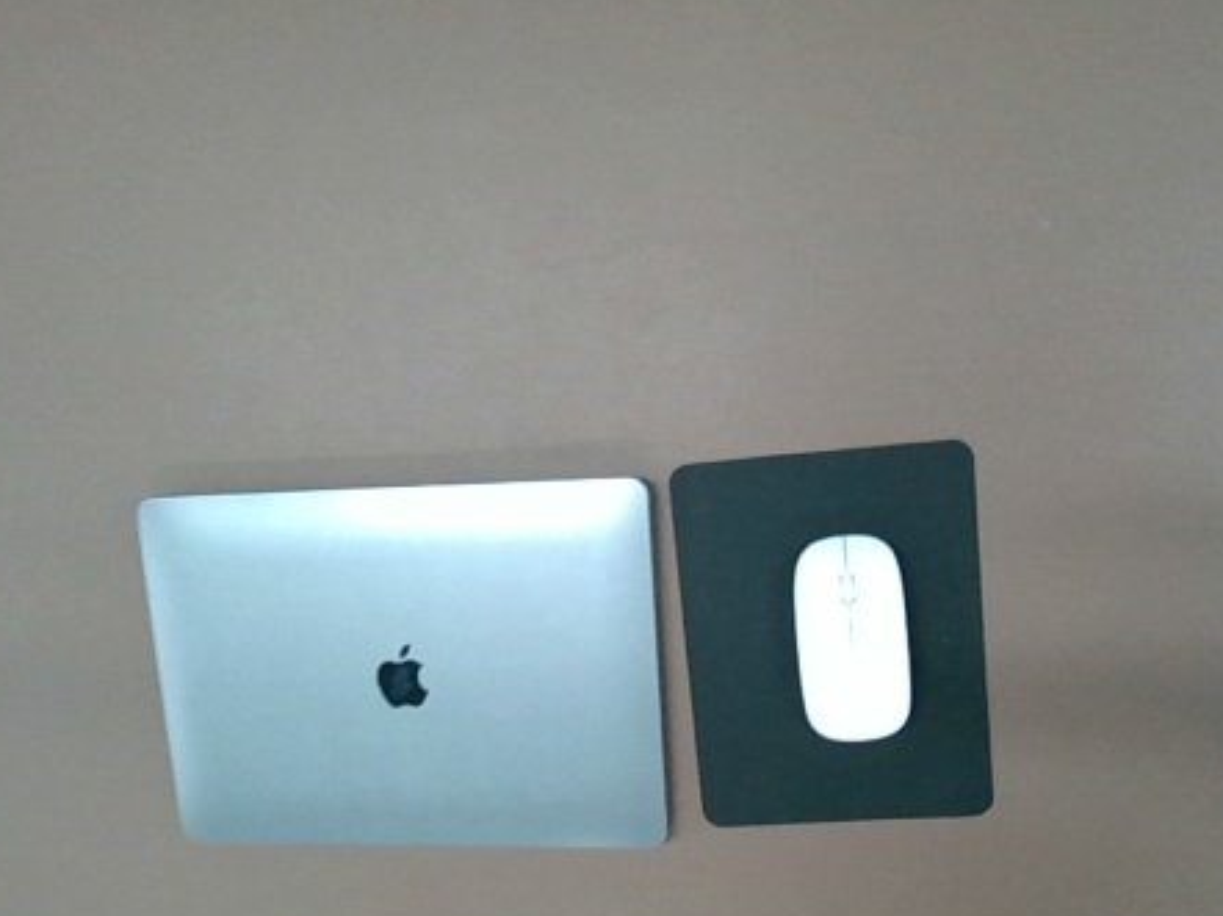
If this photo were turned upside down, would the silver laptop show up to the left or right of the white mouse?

right

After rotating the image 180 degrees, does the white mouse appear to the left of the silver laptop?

yes

